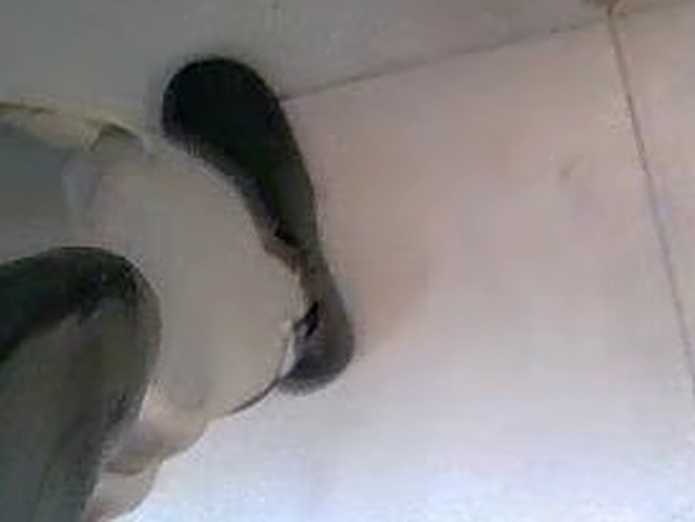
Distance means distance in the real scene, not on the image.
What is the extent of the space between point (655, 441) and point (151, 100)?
1.199 ft

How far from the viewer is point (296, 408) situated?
63.4cm

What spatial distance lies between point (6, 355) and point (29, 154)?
171mm

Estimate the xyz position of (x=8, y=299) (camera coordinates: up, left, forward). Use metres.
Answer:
(-0.003, 0.027, 0.086)

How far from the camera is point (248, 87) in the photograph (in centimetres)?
59.0

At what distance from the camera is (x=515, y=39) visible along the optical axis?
586 mm

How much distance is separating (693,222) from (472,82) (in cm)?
15.5

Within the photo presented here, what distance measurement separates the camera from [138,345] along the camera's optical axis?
11.1 centimetres

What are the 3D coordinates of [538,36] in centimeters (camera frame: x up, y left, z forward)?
(13.0, -11.1, 58.4)

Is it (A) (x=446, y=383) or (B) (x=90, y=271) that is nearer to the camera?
(B) (x=90, y=271)

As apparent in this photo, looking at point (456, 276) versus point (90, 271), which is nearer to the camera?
point (90, 271)

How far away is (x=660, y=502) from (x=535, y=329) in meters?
0.131

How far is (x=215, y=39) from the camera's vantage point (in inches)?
24.11

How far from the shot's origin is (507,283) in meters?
0.611

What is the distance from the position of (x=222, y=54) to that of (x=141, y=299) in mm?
519

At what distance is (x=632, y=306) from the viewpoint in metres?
0.606

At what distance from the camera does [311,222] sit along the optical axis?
0.601 meters

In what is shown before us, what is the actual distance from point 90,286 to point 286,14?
1.729ft

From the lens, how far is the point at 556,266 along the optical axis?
0.607 m

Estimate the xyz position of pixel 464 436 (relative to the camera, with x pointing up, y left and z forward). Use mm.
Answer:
(-105, -71, 627)
